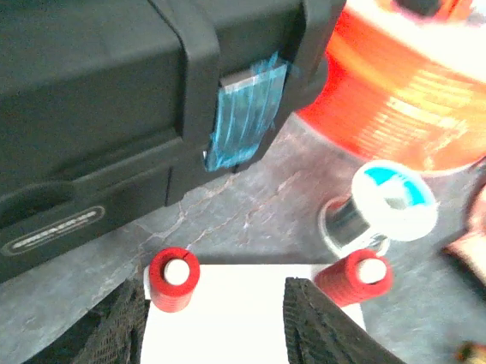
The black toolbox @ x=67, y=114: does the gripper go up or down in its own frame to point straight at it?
In the tool frame, pointing straight at the black toolbox @ x=67, y=114 requires the gripper to move up.
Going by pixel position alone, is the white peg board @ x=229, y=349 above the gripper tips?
No.
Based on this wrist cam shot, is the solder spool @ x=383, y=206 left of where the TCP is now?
No.
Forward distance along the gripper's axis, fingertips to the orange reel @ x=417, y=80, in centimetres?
About 19.5 cm, forward only.
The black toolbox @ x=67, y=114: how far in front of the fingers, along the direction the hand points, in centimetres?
About 6.3 cm along the axis.
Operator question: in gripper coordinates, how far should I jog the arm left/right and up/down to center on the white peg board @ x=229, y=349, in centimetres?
The sideways and vertical offset from the gripper's axis to the white peg board @ x=229, y=349 is 0.6 cm right and 11.8 cm down.
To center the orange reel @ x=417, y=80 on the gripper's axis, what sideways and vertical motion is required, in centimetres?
To center the orange reel @ x=417, y=80 on the tool axis, the gripper moves 15.0 cm right and 4.1 cm up.
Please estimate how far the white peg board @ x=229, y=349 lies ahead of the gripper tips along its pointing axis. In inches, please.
3.3 in from the fingertips.
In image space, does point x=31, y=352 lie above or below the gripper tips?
Point x=31, y=352 appears below the gripper tips in the image.
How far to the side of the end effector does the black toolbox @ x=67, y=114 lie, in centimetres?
6.2 cm left to line up with the black toolbox @ x=67, y=114.
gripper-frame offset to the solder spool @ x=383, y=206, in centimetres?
In the end effector's frame, the offset from the fingertips to the solder spool @ x=383, y=206 is 12.0 cm right, 4.2 cm down and 14.7 cm forward.
